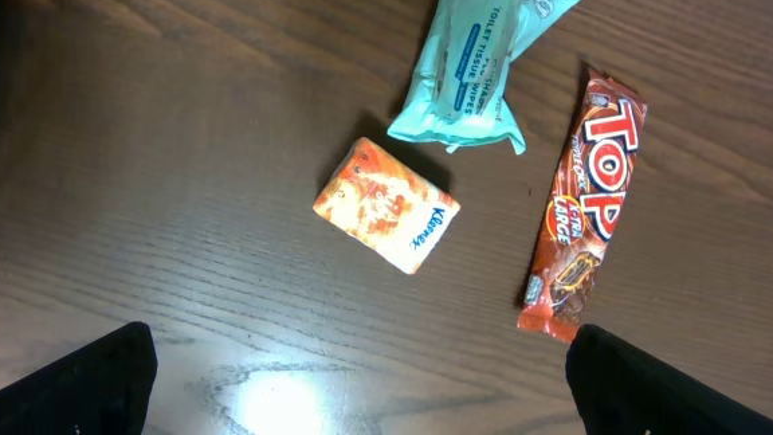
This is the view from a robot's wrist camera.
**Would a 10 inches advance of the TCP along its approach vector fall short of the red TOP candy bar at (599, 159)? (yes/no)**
No.

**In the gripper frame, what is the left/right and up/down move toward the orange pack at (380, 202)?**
The alignment correction needed for the orange pack at (380, 202) in the gripper's own frame is 0.5 inches right and 1.8 inches down.

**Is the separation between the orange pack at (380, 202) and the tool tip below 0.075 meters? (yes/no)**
No.

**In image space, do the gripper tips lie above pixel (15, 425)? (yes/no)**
Yes.

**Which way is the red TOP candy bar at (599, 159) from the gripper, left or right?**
Right, as far as I can tell.

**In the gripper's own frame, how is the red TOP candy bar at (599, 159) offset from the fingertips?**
Move 6.2 inches right, 1.3 inches down and 7.6 inches forward.

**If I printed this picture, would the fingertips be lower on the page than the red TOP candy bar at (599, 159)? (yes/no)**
Yes.

